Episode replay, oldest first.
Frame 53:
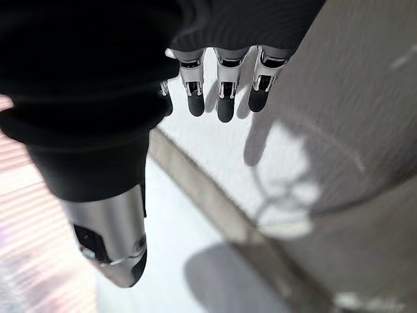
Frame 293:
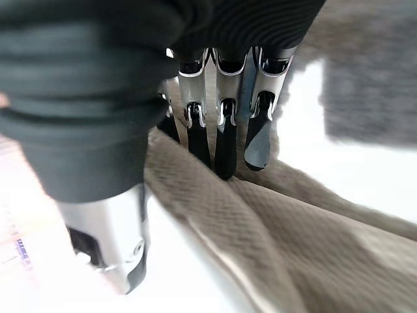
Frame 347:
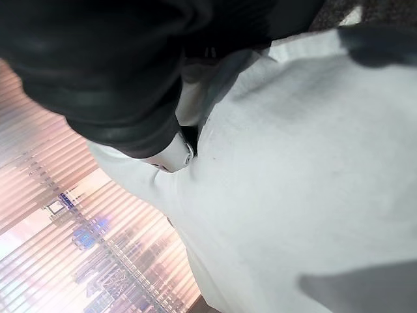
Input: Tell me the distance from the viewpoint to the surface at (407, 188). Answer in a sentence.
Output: The surface at (407, 188) lies at roughly 8.4 centimeters from the camera.
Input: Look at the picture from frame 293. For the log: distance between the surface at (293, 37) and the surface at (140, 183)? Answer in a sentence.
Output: The real-world distance between the surface at (293, 37) and the surface at (140, 183) is approximately 7.7 centimeters.
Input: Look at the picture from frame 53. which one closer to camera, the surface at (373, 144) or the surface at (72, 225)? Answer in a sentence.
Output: Of the surface at (72, 225) and the surface at (373, 144), the one nearer the lens is the surface at (72, 225).
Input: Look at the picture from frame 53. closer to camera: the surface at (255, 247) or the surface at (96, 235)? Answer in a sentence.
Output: Of the two, the surface at (255, 247) and the surface at (96, 235), the one nearest the camera is the surface at (96, 235).
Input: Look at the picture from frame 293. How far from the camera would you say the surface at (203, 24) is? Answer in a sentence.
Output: The z-distance from the camera to the surface at (203, 24) is 6.1 centimeters.
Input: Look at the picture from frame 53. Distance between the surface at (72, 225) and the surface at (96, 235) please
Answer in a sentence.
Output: A straight line from the surface at (72, 225) to the surface at (96, 235) would be 0.8 centimeters long.
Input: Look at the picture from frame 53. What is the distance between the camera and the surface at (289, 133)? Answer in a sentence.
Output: The camera's distance to the surface at (289, 133) comes out to 22.4 centimeters.
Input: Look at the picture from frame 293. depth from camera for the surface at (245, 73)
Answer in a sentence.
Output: The estimated depth of the surface at (245, 73) from the camera is 11.4 centimeters.
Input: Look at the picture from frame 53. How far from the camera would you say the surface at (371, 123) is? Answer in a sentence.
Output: The range from the camera to the surface at (371, 123) is 19.4 centimeters.
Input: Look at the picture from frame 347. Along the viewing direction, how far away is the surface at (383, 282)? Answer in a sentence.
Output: The camera is separated from the surface at (383, 282) by 7.8 centimeters.
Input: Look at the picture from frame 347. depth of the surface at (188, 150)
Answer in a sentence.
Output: The camera's distance to the surface at (188, 150) comes out to 10.0 centimeters.
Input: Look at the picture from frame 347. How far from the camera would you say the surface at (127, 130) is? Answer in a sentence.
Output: The depth of the surface at (127, 130) is 6.5 centimeters.
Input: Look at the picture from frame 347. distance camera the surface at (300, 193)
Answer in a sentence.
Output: From where the picture was taken, the surface at (300, 193) is about 8.0 centimeters away.
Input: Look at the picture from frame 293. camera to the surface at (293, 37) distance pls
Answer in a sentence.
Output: The depth of the surface at (293, 37) is 7.8 centimeters.
